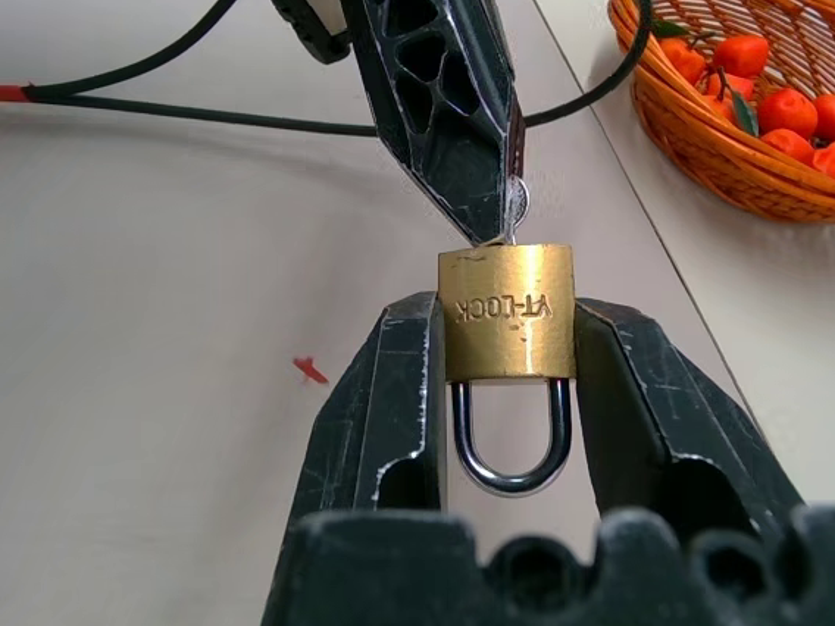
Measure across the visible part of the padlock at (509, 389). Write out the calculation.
True size ~ 4.4 cm
Opposite edges: (505, 245), (512, 493)
Apparent size = sqrt((512 - 505)**2 + (493 - 245)**2) = 248 px
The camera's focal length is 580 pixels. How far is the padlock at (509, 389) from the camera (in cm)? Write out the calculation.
Distance = focal length * true size / apparent size = 580 * 4.4 / 248 = 10.3 cm
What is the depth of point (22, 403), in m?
0.191
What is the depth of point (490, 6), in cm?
12.1
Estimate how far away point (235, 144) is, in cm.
27.9
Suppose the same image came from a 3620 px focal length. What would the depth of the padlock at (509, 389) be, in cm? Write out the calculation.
Distance = focal length * true size / apparent size = 3620 * 4.4 / 248 = 64.2 cm
